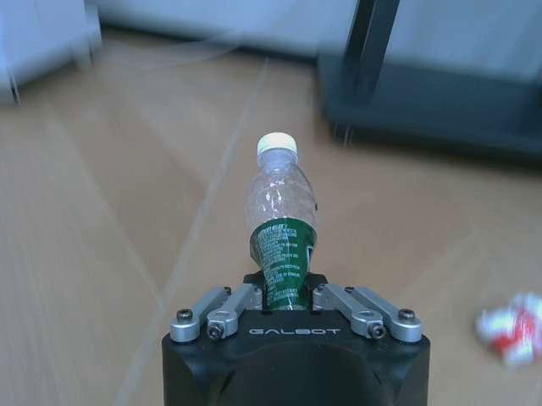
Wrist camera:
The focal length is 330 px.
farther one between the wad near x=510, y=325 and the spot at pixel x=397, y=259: the spot at pixel x=397, y=259
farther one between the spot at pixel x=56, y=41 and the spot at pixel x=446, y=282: the spot at pixel x=56, y=41
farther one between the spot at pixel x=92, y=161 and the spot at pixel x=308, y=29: the spot at pixel x=308, y=29
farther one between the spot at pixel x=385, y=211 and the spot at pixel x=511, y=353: the spot at pixel x=385, y=211
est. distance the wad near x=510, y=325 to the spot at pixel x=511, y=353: 25mm
